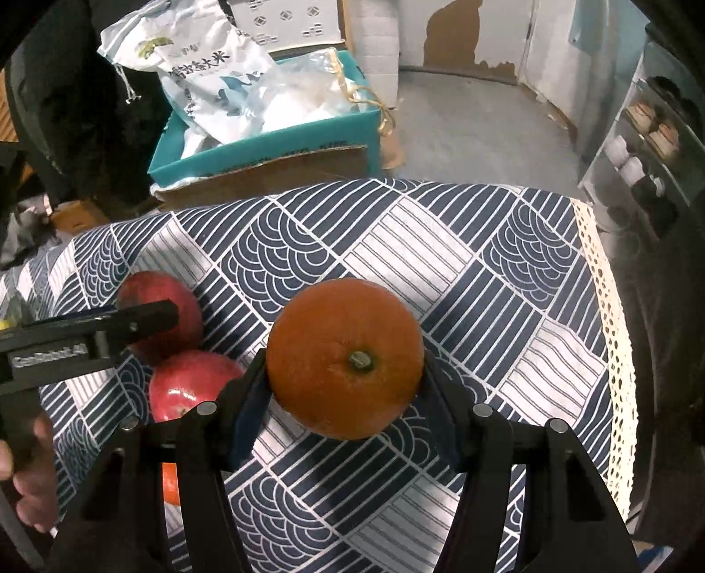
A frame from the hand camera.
Determine whether the point at (255, 154) or the point at (377, 183) is closer to the camera. Reply in plain English. The point at (377, 183) is closer.
What's the depth of the point at (287, 320) in this frame? Round it. Reply in plain English. The camera is 10 cm from the point at (287, 320).
does the camera sit more than 20 cm from the point at (332, 91)
Write 1 for yes and 0 for no. 1
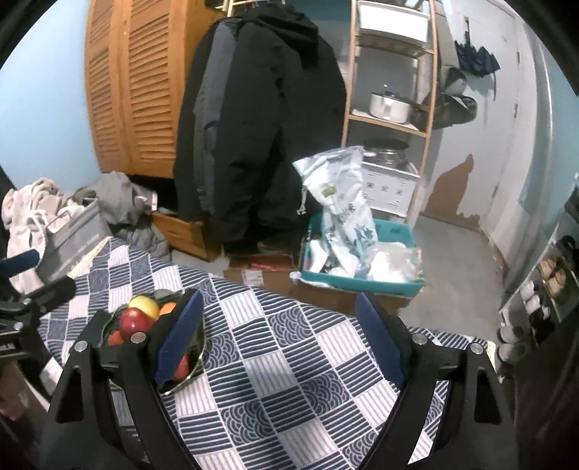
Determine whether the point at (247, 206) or the point at (190, 250) is closer to the camera. Reply in plain English. The point at (247, 206) is closer.
What's the depth of the point at (241, 203) in this frame? Round it. Reply in plain English. The camera is 65 cm from the point at (241, 203).
does the camera sit more than 10 cm from the point at (287, 421)
Write 1 for yes and 0 for no. 1
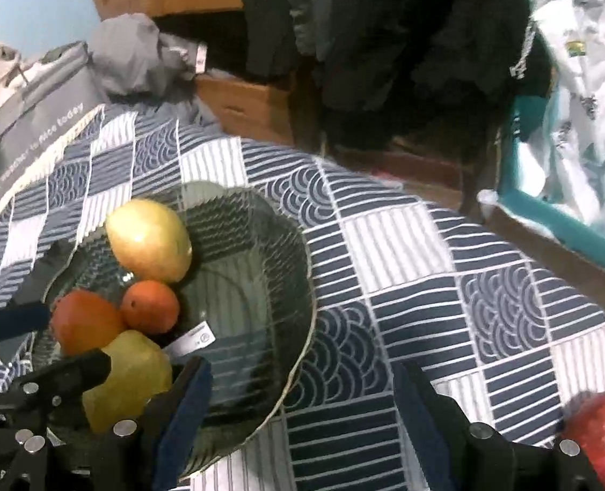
Determine whether the point at (161, 111) or the point at (106, 444) is closer to the camera. Reply in plain English. The point at (106, 444) is closer.
What's the depth of the point at (385, 483) in this frame? Round it. Reply in plain English. The camera is 16 cm from the point at (385, 483).
does the camera sit more than 20 cm from the point at (109, 146)
Write 1 for yes and 0 for no. 1
